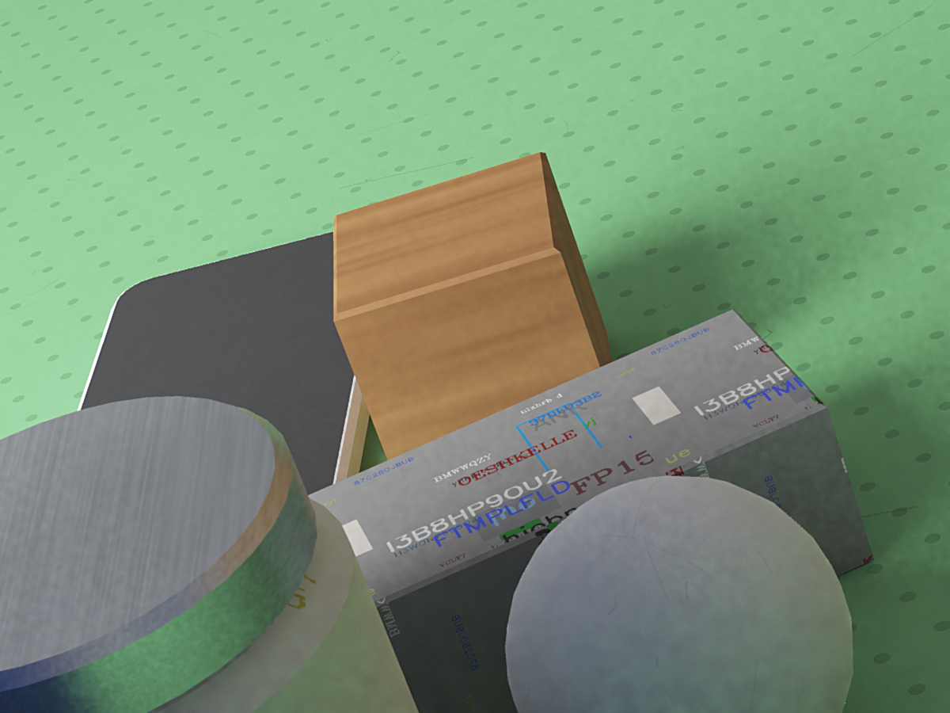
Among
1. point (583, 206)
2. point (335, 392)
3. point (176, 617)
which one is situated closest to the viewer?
point (176, 617)

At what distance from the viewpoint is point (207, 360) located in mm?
702

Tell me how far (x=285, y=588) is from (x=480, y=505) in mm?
113

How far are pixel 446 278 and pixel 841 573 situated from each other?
0.101 meters

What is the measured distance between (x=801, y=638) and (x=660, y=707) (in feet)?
0.083

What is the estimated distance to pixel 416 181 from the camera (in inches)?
30.28

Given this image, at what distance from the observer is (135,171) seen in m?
0.830

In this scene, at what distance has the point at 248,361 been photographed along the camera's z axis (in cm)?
69.6

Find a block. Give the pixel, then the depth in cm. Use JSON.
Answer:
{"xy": [463, 301], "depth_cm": 61.4}

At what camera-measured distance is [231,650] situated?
0.442m

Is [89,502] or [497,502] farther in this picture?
[497,502]

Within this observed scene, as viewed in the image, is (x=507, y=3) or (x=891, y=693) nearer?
(x=891, y=693)

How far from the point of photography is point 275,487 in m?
0.454

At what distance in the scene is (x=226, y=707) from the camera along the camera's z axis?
441 mm

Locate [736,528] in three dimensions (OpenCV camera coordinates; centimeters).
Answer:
(4.1, 2.7, 49.5)

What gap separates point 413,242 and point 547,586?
0.147 m

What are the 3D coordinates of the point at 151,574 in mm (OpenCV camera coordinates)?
(-46, 31, 443)

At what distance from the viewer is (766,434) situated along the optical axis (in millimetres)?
550
